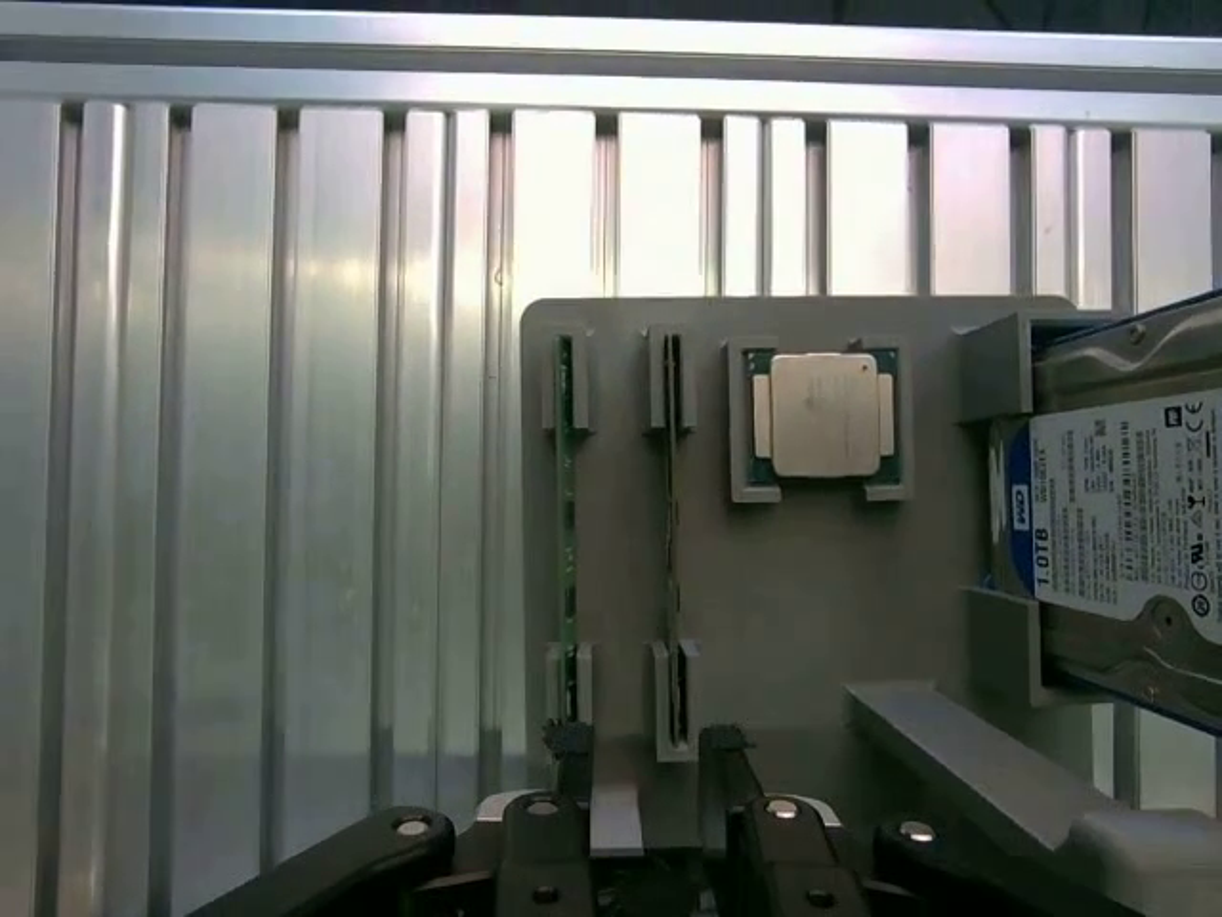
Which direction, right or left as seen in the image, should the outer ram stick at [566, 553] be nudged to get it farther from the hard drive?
left
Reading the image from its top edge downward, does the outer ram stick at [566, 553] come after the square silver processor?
yes
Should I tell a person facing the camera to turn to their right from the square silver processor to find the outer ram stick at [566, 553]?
yes
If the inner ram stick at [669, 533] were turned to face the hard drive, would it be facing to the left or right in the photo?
right
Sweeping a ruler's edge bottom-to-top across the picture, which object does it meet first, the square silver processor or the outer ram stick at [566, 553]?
the outer ram stick
